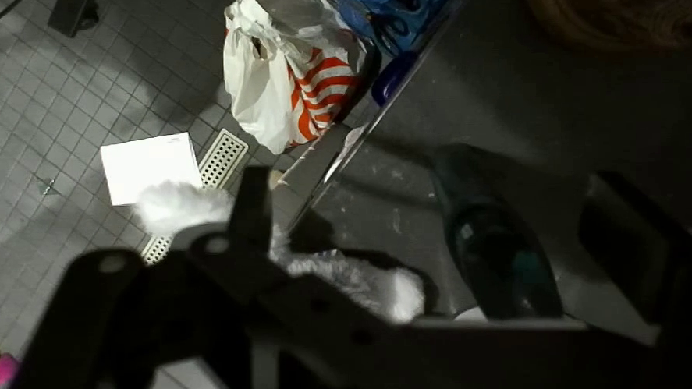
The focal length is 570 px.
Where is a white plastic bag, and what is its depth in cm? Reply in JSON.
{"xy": [294, 55], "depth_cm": 98.1}
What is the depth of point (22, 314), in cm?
135.2
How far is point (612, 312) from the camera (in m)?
0.300
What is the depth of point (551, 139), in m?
0.291
